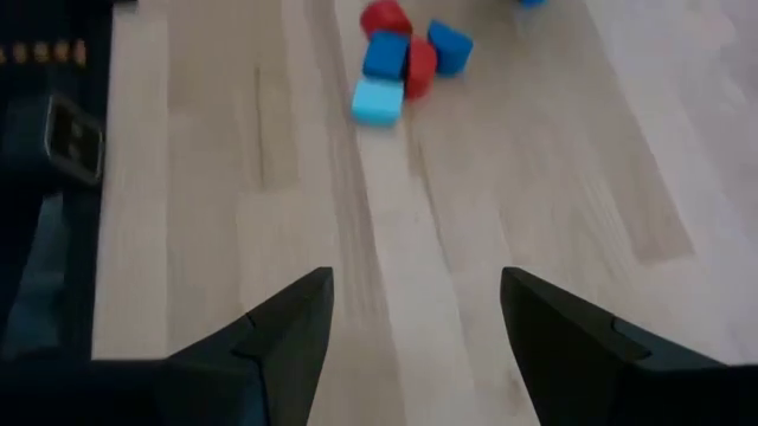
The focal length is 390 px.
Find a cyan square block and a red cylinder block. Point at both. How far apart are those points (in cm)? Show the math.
Cyan square block: pixel (377, 96), depth ≈ 28.9 cm
Red cylinder block: pixel (383, 17), depth ≈ 31.3 cm
Gap in the image plane ≈ 7.3 cm
Depth gap = 31.3 − 28.9 = 2.4 cm
Total distance = √(gap in the image plane² + depth gap²) = √(7.3² + 2.4²) = 7.7 cm
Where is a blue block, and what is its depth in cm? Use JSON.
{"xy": [454, 45], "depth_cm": 29.4}
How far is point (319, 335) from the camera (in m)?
0.090
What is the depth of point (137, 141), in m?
0.283
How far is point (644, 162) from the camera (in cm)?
30.6
